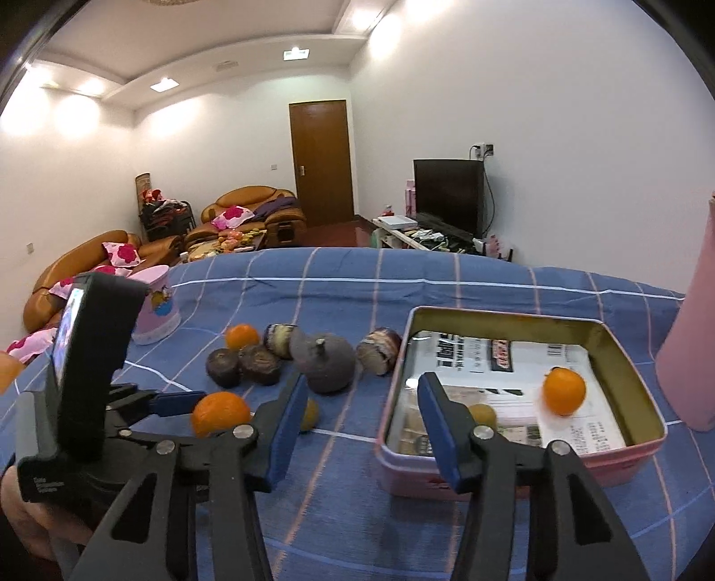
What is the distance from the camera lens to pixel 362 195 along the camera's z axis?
392.4cm

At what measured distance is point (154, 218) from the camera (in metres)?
2.939

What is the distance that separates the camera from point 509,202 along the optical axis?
1.266 m

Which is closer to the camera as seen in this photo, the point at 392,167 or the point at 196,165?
the point at 392,167

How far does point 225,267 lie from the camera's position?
376 millimetres

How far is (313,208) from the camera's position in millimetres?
4104

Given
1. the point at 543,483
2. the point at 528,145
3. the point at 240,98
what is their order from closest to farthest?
the point at 543,483
the point at 528,145
the point at 240,98

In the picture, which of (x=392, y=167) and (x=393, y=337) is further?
(x=392, y=167)

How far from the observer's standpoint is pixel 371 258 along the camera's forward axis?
32.2 centimetres

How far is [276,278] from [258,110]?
4345 millimetres

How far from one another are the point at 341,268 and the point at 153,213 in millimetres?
4081

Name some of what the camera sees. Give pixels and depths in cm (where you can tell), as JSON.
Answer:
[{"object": "pink tin", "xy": [634, 452]}, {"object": "greenish fruit", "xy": [484, 415], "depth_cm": 15.8}, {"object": "pink kettle", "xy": [697, 357]}]

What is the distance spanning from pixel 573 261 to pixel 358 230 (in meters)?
3.210

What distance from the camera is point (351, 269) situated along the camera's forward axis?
1.045 ft

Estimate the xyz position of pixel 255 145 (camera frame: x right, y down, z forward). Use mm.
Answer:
(-1580, -2455, 3411)

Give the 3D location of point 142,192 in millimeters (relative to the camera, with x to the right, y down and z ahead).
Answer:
(-3332, -1765, 2923)

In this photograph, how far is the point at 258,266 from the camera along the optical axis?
1.164 ft

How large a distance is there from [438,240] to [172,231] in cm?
351.6
